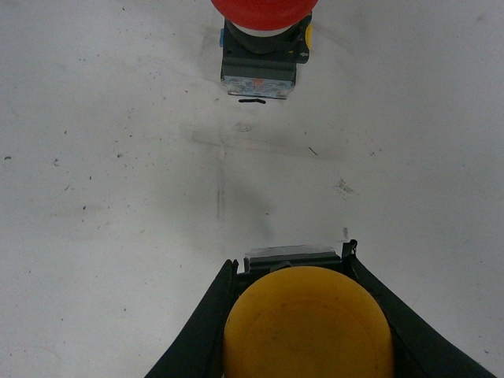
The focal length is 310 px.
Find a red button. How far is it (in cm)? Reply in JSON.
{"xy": [257, 15], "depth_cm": 9.6}
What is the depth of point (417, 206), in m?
0.163
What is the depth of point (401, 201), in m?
0.163
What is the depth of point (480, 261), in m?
0.162
